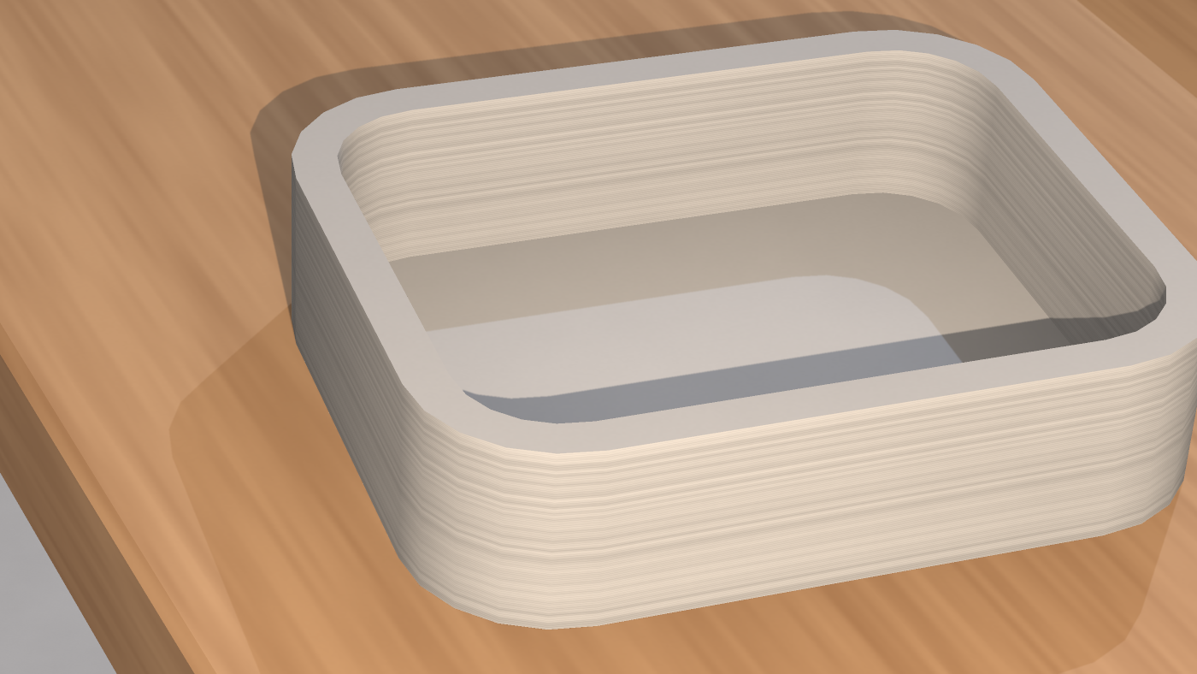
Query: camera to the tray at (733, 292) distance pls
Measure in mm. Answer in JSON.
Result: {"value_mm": 553}
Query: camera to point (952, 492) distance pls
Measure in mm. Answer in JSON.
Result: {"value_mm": 492}
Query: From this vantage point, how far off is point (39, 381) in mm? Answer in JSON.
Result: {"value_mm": 527}
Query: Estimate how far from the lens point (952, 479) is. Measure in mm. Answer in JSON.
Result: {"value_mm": 491}
